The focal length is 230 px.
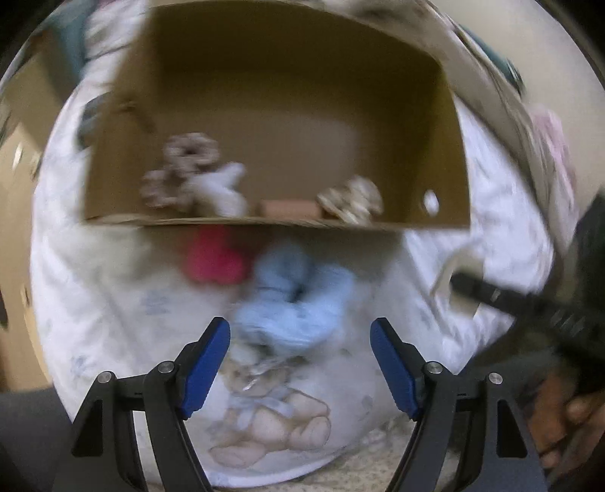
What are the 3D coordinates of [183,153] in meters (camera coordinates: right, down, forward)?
(-0.105, -0.094, 0.176)

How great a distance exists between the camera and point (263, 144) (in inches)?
8.10

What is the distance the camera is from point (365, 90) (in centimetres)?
22.8

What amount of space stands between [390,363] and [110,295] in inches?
8.53

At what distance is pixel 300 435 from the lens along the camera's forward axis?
16.2cm

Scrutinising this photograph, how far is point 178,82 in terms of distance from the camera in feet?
0.568

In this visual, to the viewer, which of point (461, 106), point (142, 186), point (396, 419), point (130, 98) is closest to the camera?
point (130, 98)

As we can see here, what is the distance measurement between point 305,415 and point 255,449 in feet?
0.186

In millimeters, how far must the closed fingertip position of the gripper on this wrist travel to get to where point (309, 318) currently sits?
13

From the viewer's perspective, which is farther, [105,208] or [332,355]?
[332,355]

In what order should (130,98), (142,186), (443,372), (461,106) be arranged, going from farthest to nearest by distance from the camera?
(461,106) → (142,186) → (130,98) → (443,372)

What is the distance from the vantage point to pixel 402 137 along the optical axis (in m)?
0.234

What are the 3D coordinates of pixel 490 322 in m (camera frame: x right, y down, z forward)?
(0.274, 0.093, 0.242)

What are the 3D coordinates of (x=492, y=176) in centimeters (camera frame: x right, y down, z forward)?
(38.2, -16.1, 32.4)

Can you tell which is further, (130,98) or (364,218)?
(364,218)

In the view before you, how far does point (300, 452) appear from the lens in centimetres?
16.2

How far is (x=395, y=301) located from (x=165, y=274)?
0.717ft

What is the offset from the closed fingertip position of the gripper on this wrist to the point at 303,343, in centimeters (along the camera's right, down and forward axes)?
(0.3, 1.7, 0.6)

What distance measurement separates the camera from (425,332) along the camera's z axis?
8.60 inches

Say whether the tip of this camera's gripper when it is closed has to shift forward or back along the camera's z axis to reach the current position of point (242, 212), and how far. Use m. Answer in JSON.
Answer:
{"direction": "forward", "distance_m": 0.026}

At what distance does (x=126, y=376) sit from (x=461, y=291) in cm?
27.9

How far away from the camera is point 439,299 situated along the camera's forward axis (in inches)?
9.05

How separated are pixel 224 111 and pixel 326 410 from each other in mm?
301

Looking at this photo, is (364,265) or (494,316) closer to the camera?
(364,265)

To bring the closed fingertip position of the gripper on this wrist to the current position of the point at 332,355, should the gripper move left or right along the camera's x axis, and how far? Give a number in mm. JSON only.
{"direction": "right", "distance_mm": 29}

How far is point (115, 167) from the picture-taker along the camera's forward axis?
115mm

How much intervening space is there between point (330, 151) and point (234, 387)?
240 mm
